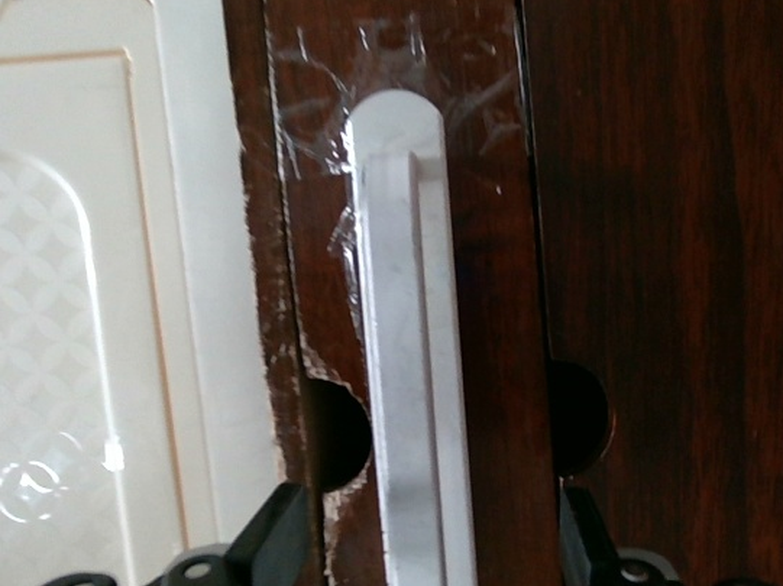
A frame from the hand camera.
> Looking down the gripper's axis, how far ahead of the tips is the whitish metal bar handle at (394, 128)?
approx. 2.5cm
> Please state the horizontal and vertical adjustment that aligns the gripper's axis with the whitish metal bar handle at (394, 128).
left by 1.0cm; up by 10.1cm
